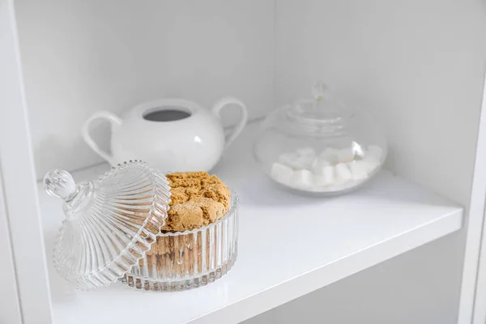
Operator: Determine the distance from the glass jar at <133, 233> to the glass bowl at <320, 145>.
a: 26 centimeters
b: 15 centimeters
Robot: a: 26 centimeters
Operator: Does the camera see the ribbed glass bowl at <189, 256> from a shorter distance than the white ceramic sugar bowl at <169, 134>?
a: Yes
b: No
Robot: a: Yes
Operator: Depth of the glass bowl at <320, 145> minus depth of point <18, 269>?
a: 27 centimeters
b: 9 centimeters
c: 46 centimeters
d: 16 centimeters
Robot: a: 27 centimeters
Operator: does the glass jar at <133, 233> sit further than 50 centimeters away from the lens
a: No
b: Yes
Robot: b: Yes
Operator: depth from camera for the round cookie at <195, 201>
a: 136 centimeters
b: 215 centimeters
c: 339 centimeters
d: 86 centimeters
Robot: d: 86 centimeters
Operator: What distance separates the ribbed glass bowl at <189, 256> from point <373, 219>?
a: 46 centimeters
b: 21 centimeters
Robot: b: 21 centimeters
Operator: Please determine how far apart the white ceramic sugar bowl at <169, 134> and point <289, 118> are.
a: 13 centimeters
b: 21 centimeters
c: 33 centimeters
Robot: a: 13 centimeters
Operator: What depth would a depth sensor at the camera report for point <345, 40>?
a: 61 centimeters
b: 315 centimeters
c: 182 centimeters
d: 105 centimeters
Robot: d: 105 centimeters
